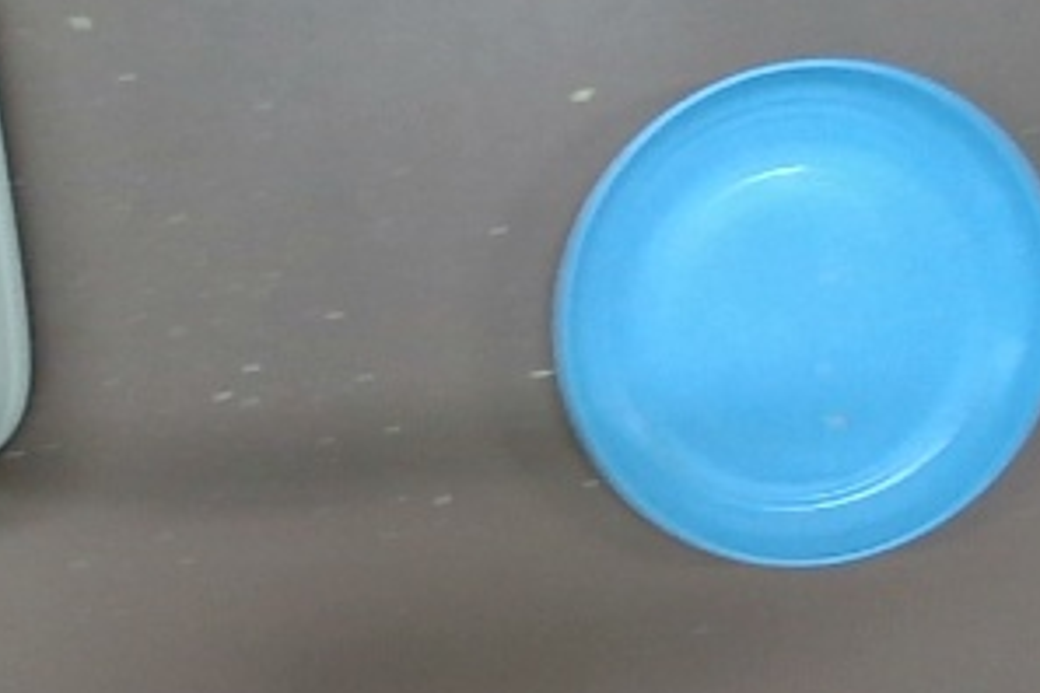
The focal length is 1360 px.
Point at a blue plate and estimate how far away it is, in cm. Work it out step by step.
Location: (814, 281)
Edge pixels: (627, 497), (996, 129)
Span in the image = sqrt((996 - 627)^2 + (497 - 129)^2) = 521 px
Physical span ≈ 20.0 cm
Distance = focal length * physical span / span in the image = 1360 * 20.0 / 521 = 52.2 cm
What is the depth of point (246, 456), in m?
0.570
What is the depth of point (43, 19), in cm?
52.3
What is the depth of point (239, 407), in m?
0.565
